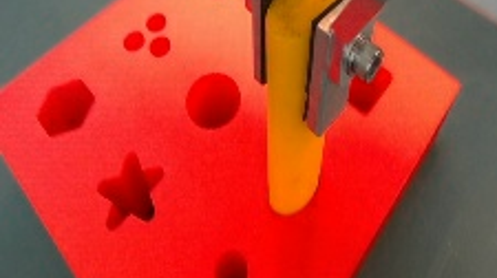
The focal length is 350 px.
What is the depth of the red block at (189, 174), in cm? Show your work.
Real size ≈ 23.5 cm
Edges: (24, 72), (353, 275)
Size in pixels = √((353 − 24)² + (275 − 72)²) = 387 px
Depth = focal length × real size ÷ size in pixels = 350 × 23.5 ÷ 387 = 21.3 cm
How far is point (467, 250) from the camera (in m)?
0.235
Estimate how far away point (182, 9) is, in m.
0.261
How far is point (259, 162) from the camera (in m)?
0.205
